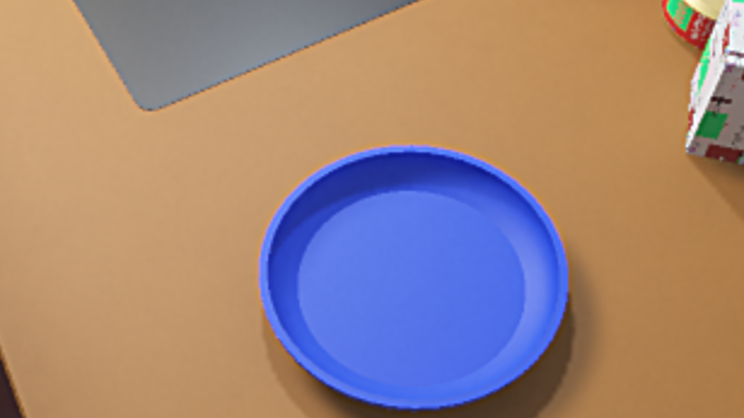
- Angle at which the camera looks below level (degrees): 54
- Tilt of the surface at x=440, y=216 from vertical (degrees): 90
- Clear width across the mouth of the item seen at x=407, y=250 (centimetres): 15.6
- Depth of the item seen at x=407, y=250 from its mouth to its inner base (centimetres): 1.8
